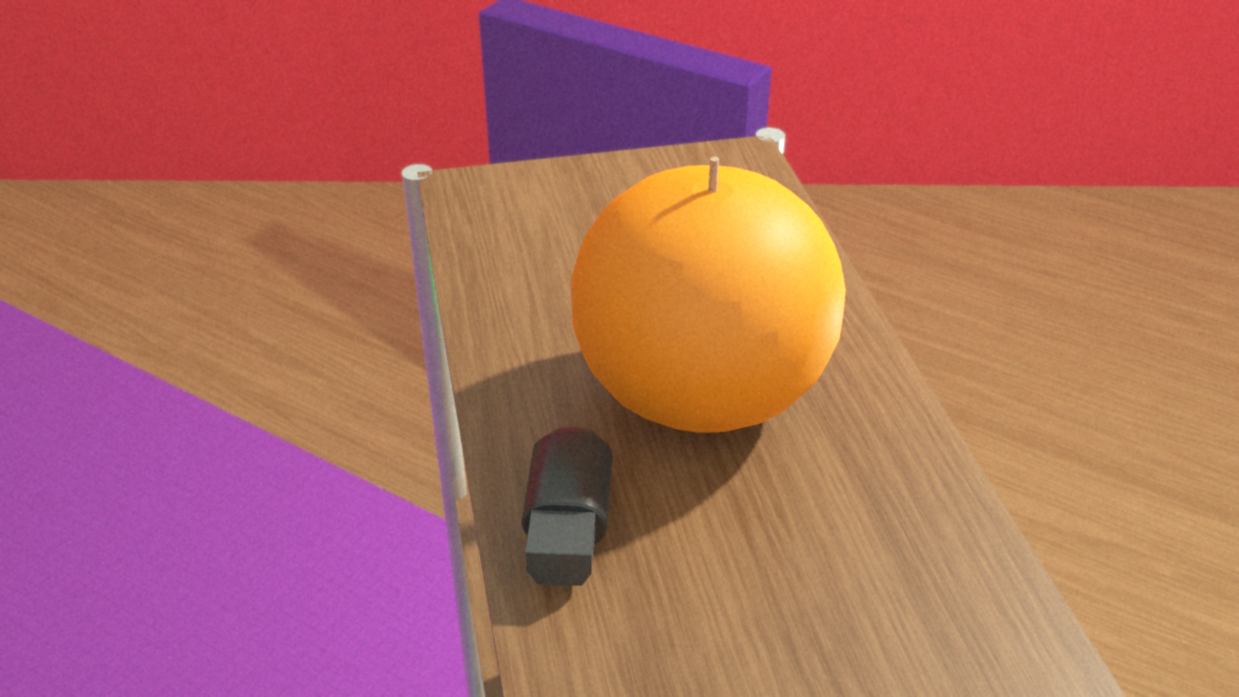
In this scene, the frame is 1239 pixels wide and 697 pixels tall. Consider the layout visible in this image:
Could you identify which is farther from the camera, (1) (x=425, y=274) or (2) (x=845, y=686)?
(1) (x=425, y=274)

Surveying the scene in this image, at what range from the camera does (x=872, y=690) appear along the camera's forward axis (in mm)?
306

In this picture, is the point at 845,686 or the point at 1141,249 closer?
the point at 845,686

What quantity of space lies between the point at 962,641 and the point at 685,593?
0.238 feet

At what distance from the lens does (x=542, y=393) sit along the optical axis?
394mm

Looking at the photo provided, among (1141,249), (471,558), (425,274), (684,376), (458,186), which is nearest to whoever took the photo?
(684,376)

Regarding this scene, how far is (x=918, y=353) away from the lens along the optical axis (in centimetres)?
279.7

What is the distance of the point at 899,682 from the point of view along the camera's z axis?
30.7cm

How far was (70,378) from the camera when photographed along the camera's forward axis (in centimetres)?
127.0

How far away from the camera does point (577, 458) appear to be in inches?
13.57

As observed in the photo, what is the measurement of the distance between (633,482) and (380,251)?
2.836 meters

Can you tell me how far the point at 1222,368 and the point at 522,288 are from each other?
270.2 centimetres

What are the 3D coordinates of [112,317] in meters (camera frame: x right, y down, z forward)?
(-1.194, -0.074, 2.901)

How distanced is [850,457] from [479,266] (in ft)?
0.514

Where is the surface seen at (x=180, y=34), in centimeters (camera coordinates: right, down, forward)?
(-111.1, -79.5, 311.7)

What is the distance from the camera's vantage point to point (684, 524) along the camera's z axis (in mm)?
349

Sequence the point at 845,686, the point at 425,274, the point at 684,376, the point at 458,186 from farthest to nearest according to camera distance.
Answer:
1. the point at 425,274
2. the point at 458,186
3. the point at 684,376
4. the point at 845,686

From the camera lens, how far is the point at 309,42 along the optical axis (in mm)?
3127

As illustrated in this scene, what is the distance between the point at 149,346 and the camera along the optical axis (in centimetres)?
281.6

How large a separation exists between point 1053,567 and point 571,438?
2.151m

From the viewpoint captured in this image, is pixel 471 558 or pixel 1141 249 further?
pixel 1141 249

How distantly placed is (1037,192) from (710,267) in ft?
10.621

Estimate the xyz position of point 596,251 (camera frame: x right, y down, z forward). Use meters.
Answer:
(-0.006, -0.028, 0.349)
